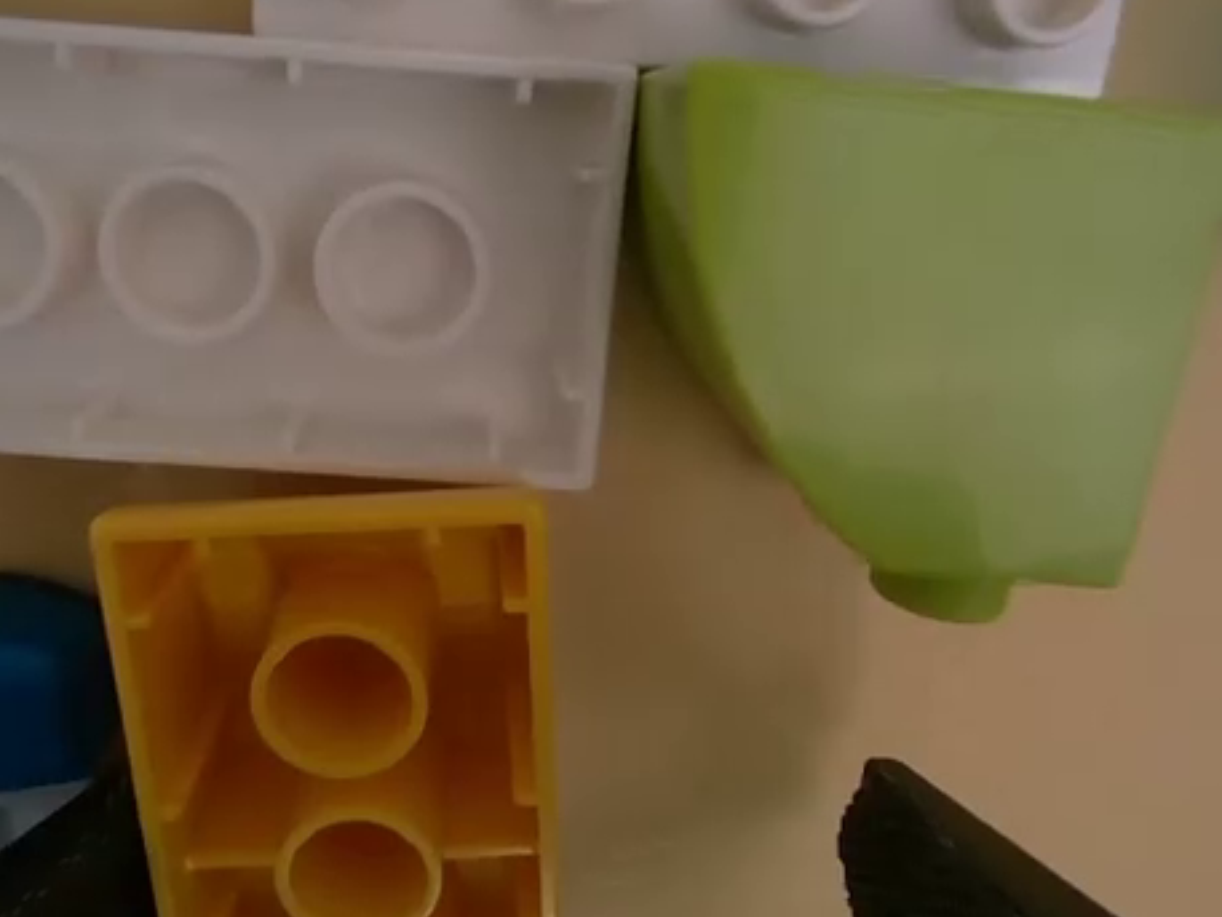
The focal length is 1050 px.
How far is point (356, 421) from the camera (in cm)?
8.5
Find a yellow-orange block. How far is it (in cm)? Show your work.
Position in the image: (332, 659)
Opposite edges: (140, 797), (551, 779)
Size in the image = sqrt((551 - 140)**2 + (797 - 779)**2) = 411 px
Real size ~ 3.1 cm
Distance = focal length * real size / size in the image = 1050 * 3.1 / 411 = 7.9 cm
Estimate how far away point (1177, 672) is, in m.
0.106
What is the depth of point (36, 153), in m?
0.078
